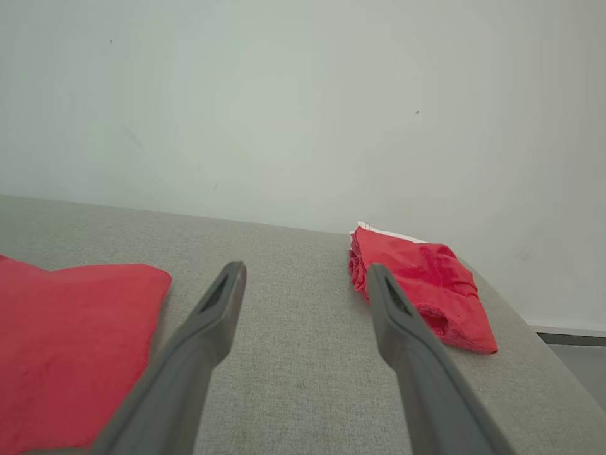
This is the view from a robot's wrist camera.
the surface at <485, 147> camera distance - 24.3 inches.
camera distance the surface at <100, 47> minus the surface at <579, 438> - 12.3 inches.
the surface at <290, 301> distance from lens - 12.3 inches.
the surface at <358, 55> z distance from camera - 21.5 inches.
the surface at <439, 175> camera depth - 25.2 inches.
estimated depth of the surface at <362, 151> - 24.4 inches.
